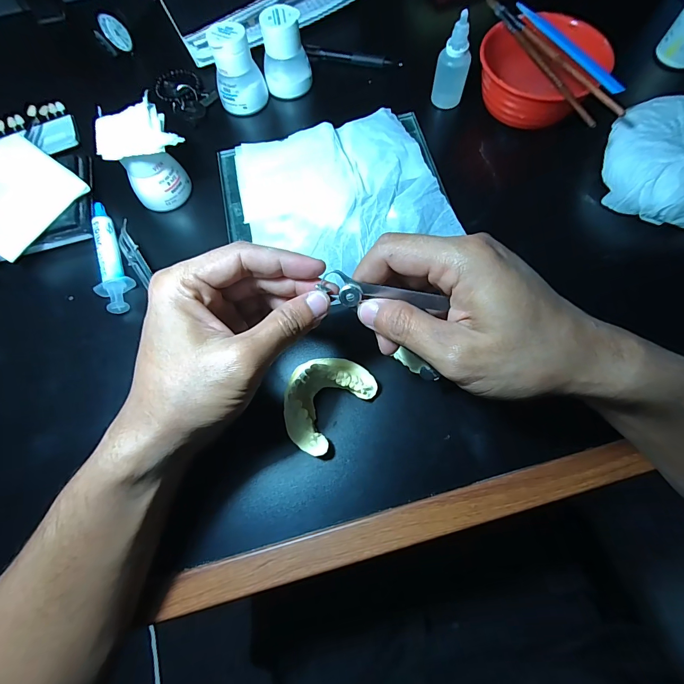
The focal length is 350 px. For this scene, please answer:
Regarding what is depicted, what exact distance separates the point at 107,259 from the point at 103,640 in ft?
0.874

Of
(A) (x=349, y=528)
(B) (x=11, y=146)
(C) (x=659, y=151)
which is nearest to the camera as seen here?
(A) (x=349, y=528)

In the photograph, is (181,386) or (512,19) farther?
(512,19)

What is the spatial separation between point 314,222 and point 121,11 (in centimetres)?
38.1

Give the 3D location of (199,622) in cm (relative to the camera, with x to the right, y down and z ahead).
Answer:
(-37.6, 73.7, 92.6)

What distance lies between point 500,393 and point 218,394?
0.142 meters

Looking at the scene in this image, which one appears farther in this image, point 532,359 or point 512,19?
point 512,19

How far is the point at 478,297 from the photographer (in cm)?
16.7

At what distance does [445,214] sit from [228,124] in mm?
262

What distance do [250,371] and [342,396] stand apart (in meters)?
0.108

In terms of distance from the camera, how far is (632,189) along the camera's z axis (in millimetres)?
293

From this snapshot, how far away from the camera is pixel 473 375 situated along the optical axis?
6.79 inches

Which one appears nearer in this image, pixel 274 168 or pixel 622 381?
pixel 622 381

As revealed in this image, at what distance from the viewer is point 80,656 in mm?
182

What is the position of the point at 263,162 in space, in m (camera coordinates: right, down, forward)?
(-0.073, -0.167, 0.327)

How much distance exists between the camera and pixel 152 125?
0.914 ft

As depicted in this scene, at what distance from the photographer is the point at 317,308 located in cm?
20.3

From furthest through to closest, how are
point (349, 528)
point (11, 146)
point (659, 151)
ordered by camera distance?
point (11, 146) > point (659, 151) > point (349, 528)

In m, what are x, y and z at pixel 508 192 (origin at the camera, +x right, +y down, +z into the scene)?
(0.173, -0.155, 0.364)

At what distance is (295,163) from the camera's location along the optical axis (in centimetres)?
31.9

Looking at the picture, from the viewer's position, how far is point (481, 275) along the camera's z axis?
166mm

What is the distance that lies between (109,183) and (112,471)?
0.303 m

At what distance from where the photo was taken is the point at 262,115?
39.2cm
